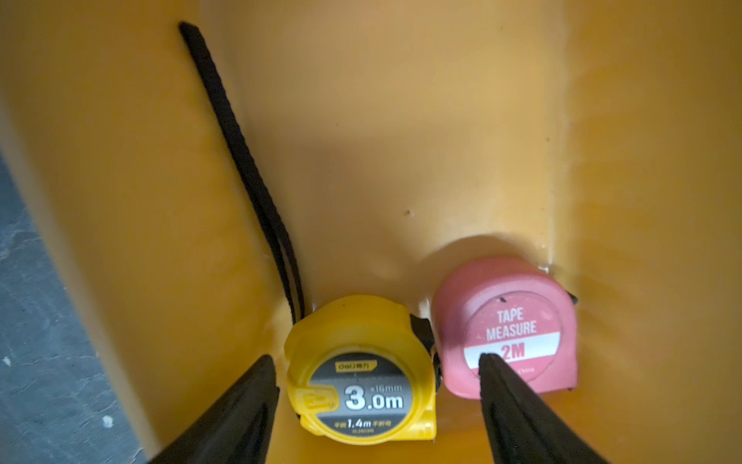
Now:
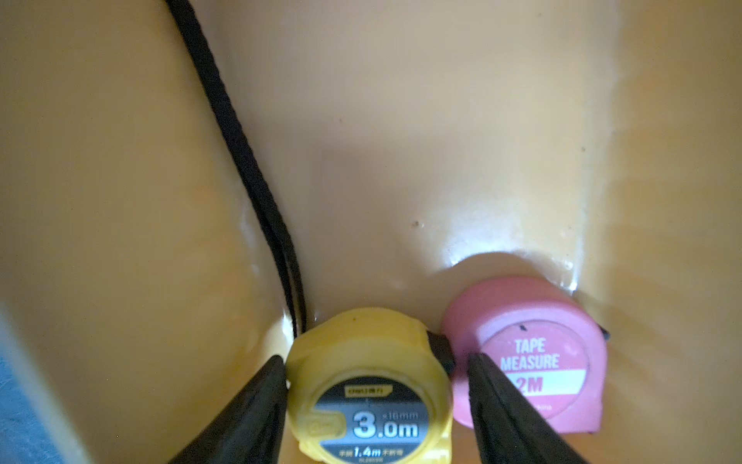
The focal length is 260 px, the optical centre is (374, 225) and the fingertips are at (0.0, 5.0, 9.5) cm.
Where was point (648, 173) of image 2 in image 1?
[602, 157]
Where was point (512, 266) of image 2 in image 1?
[493, 247]
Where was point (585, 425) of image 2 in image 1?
[564, 382]
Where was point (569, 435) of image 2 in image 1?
[552, 394]
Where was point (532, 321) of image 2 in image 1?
[510, 293]
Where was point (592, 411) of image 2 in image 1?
[569, 368]
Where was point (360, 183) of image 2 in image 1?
[354, 179]
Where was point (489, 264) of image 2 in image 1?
[473, 246]
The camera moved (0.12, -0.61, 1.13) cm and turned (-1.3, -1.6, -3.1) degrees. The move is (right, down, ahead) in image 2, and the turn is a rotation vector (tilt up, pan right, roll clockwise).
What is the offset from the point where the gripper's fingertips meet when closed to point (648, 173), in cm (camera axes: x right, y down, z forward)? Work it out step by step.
Same point in image 1: (602, 157)
Lens distortion: small
With the camera's turn undone = (602, 157) rotated by (1.3, 1.6, 3.1) degrees = (620, 162)
Parallax in x = 620 - 648 = -28 px
Pixels from centre = 620 - 374 = 246 px
Depth = (focal length · move right - pixels from centre · move ahead) / parallax = (260 · 0.12 - 246 · 1.13) / (-28) = (31.2 - 277.98) / (-28) = -246.78 / (-28) = 8.8 cm
Right of the camera ≈ 9.3 cm
Down from the camera ≈ -1.6 cm
From the fingertips = (right, down, depth) - fingertips = (9.3, -1.6, 8.8) - (0.0, 5.0, 9.5) = (9.3, -6.6, -0.7) cm
Would the fingertips close on that exact spot? no
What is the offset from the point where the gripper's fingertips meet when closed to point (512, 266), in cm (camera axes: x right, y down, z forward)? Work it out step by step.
Same point in image 1: (493, 247)
Lens distortion: small
With the camera's turn undone = (493, 247) rotated by (1.3, 1.6, 3.1) degrees = (500, 248)
Parallax in y = 248 - 266 = -18 px
Pixels from centre = 248 - 225 = 23 px
Depth = (focal length · move down - pixels from centre · move ahead) / parallax = (260 · (-0.61) - 23 · 1.13) / (-18) = (-158.6 - 25.99) / (-18) = -184.59 / (-18) = 10.3 cm
Right of the camera = (x - centre x) · depth / focal length = (512 - 374) · 10.3 / 260 = 5.5 cm
Down from the camera = (y - centre y) · depth / focal length = (266 - 225) · 10.3 / 260 = 1.6 cm
From the fingertips = (right, down, depth) - fingertips = (5.5, 1.6, 10.3) - (0.0, 5.0, 9.5) = (5.5, -3.4, 0.8) cm
Would the fingertips close on that exact spot? no
